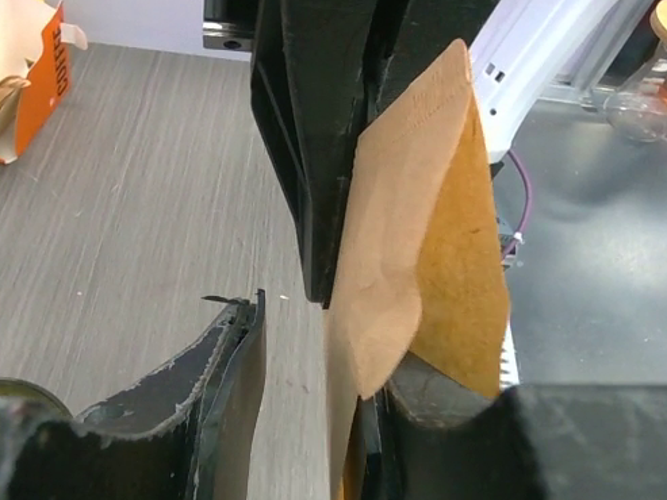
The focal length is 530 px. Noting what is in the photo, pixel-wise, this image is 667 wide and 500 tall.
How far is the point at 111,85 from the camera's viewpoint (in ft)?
2.133

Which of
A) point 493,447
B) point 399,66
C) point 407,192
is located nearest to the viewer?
point 493,447

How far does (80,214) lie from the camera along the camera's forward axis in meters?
0.540

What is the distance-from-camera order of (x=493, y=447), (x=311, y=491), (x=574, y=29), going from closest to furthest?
(x=493, y=447) → (x=574, y=29) → (x=311, y=491)

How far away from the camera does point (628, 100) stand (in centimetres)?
75.4

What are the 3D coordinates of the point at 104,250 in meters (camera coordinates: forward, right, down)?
(0.520, -0.229, 0.001)

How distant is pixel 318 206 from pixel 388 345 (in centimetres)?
6.5

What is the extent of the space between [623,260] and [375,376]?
1.992ft

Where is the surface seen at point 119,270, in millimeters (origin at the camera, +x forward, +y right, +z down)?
(510, -209, 20)

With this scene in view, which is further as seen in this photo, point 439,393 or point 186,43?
point 186,43

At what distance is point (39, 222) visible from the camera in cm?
52.8

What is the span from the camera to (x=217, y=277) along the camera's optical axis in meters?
0.521

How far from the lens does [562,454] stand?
33mm

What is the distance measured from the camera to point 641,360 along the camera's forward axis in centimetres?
53.8

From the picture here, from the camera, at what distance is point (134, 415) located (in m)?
0.069

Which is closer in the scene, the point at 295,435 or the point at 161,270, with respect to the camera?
the point at 295,435

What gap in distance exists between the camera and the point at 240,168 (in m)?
0.604

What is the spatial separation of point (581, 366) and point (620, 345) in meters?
0.055

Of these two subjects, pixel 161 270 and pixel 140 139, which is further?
pixel 140 139

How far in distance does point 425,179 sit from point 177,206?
1.642 ft

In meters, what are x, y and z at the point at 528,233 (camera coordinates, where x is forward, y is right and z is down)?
(0.610, 0.220, -0.019)

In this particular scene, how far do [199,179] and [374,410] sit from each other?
54.1 cm

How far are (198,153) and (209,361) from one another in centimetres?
54.7
